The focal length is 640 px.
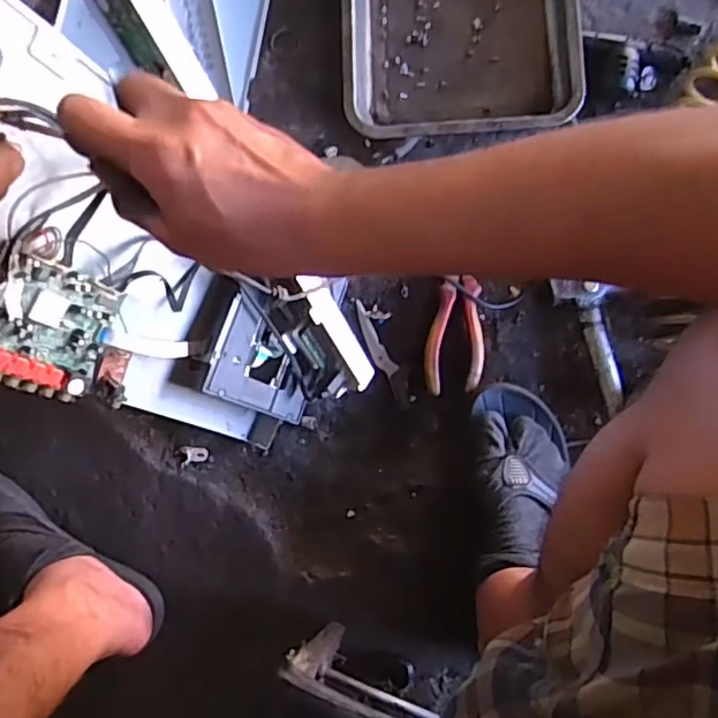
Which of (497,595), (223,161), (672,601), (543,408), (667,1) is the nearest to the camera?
(672,601)

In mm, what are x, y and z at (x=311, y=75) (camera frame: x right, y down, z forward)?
(-53, -338, 767)

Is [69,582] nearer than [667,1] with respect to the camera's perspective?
Yes

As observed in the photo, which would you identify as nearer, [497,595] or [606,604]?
[606,604]

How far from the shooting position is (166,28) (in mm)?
469

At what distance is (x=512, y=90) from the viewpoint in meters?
0.736

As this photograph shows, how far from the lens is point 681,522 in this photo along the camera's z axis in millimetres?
241

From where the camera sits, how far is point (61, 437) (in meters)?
0.719

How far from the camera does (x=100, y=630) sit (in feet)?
1.917

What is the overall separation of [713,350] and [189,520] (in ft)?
1.908

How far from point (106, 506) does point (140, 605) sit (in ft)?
0.382

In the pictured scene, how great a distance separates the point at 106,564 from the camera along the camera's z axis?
67.2 centimetres

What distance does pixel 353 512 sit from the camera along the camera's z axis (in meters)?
0.701

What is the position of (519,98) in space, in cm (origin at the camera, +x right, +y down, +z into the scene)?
(18.7, -30.0, 73.2)

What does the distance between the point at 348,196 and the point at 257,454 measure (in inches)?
17.86

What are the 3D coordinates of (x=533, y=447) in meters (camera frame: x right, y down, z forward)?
(0.181, 0.091, 0.654)

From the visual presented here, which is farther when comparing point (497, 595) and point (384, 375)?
point (384, 375)

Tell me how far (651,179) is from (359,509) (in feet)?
1.737

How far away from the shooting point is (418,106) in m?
0.747

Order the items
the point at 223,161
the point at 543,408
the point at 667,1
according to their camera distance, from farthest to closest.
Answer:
the point at 667,1 > the point at 543,408 > the point at 223,161

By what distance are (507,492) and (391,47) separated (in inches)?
20.90

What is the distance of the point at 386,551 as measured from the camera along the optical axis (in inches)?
27.26

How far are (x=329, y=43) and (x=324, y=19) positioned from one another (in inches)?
1.19
